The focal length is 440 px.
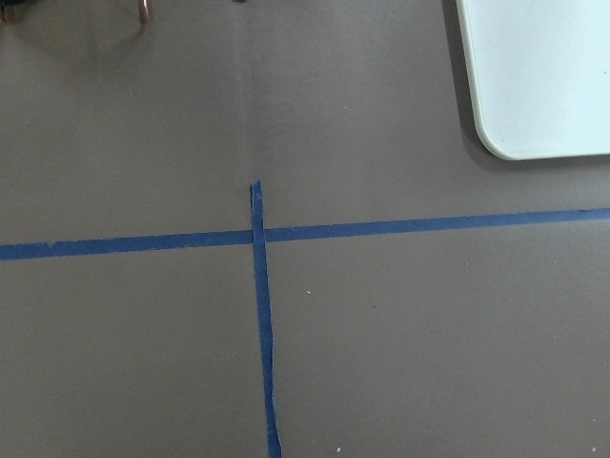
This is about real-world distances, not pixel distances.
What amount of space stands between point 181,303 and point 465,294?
223 millimetres

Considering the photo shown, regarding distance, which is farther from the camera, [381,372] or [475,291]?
[475,291]

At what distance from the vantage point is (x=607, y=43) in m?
0.427

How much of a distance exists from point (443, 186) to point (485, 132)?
0.060 meters

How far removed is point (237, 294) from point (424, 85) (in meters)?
0.229

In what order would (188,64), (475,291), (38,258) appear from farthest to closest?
(475,291) > (188,64) > (38,258)

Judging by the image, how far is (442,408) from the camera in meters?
0.347

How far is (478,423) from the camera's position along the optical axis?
13.93 inches

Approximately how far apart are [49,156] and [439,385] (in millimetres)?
327

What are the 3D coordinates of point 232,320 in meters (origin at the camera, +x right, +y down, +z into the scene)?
(-0.051, 0.062, 0.310)

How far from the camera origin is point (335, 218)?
0.338 meters

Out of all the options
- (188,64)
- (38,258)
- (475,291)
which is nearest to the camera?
(38,258)

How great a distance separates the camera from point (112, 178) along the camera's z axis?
0.979 feet

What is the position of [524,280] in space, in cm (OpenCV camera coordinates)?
(18.7, 4.1, 37.8)

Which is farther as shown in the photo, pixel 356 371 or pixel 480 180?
pixel 480 180

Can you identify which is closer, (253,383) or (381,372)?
(253,383)

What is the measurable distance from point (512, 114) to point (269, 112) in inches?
8.52

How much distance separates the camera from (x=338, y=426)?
1.061 ft

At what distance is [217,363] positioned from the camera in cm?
30.5

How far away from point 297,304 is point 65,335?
0.505 ft

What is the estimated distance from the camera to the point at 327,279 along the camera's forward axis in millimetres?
332

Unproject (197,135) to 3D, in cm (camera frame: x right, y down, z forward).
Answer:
(-7.7, -6.9, 31.6)

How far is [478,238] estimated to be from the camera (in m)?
0.370
